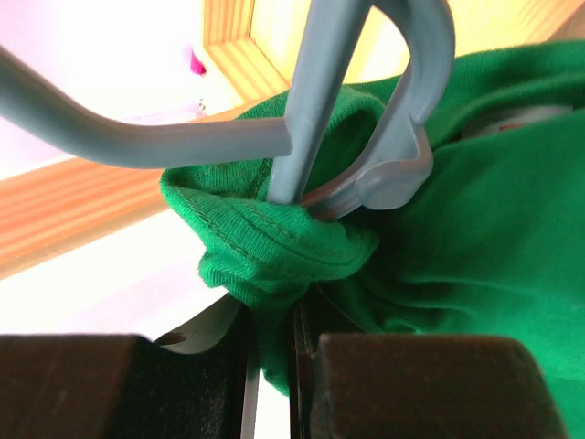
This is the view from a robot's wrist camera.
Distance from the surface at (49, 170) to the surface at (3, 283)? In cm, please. approximately 26.1 cm
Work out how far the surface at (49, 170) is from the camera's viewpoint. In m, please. approximately 0.193 m
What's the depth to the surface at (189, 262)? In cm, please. approximately 42.1 cm
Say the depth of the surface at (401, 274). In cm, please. approximately 14.9 cm
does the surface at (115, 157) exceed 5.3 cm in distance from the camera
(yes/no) yes
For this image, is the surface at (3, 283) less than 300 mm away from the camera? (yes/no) no
